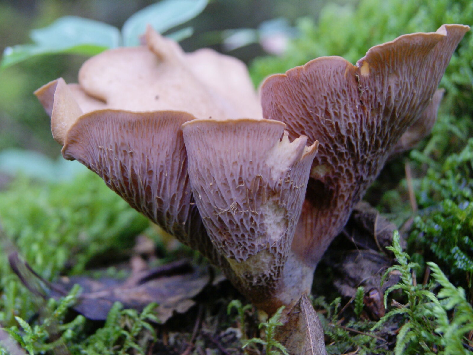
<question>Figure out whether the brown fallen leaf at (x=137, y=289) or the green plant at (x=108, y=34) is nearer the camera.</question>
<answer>the brown fallen leaf</answer>
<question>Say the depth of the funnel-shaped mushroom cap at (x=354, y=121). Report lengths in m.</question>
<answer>approximately 0.108 metres</answer>
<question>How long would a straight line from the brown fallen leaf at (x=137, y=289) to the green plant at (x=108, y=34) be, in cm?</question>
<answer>approximately 9.2 centimetres</answer>
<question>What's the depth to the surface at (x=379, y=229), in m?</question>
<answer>approximately 0.128 metres</answer>
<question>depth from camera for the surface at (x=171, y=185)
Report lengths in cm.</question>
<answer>approximately 10.9 centimetres</answer>
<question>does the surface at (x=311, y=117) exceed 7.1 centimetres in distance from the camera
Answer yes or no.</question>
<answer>yes</answer>
